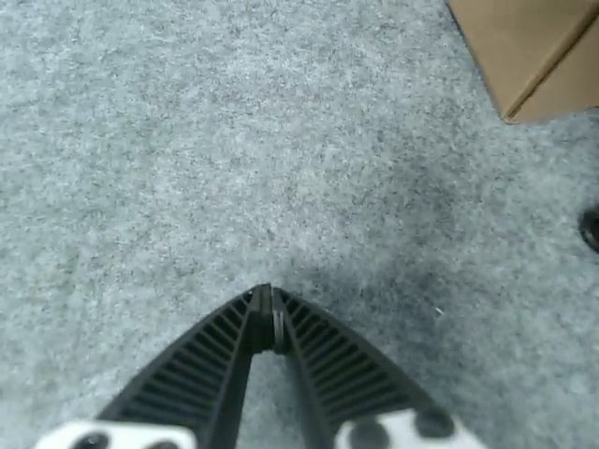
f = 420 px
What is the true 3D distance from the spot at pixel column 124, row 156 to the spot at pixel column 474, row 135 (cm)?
Looks like 14.9 cm.
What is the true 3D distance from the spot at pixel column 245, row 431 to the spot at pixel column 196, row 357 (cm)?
Looks like 6.1 cm.
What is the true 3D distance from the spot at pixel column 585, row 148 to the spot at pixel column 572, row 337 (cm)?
Looks like 8.3 cm.
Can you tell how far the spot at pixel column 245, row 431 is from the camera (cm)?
That's 14.3 cm.
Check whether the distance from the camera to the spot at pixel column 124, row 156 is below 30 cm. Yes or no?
yes
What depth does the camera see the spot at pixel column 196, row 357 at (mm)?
The spot at pixel column 196, row 357 sits about 97 mm away.
